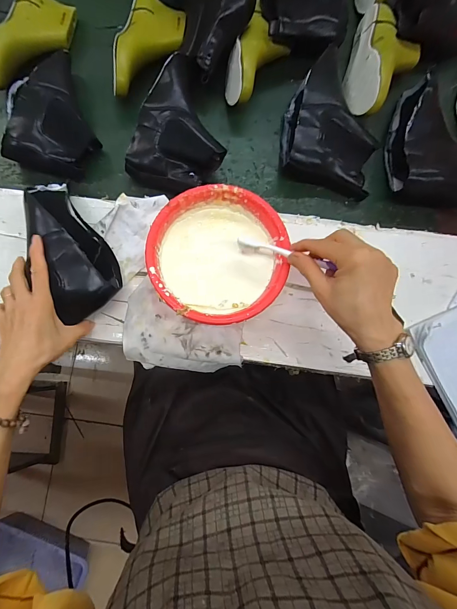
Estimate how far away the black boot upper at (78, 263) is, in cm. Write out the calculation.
Opposite edges: (38, 186), (96, 311)
Physical size ≈ 20.1 cm
Size in pixels = sqrt((96 - 38)^2 + (311 - 186)^2) = 138 px
Focal length ≈ 290 px
Depth = focal length * physical size / size in pixels = 290 * 20.1 / 138 = 42.2 cm
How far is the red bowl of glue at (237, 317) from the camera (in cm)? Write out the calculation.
Opposite edges: (144, 247), (290, 247)
Physical size ≈ 21.1 cm
Size in pixels = 290 - 144 = 146 px
Depth = focal length * physical size / size in pixels = 290 * 21.1 / 146 = 41.9 cm
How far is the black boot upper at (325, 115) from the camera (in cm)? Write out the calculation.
Opposite edges: (334, 46), (307, 183)
Physical size ≈ 24.6 cm
Size in pixels = sqrt((334 - 307)^2 + (183 - 46)^2) = 140 px
Depth = focal length * physical size / size in pixels = 290 * 24.6 / 140 = 51.0 cm
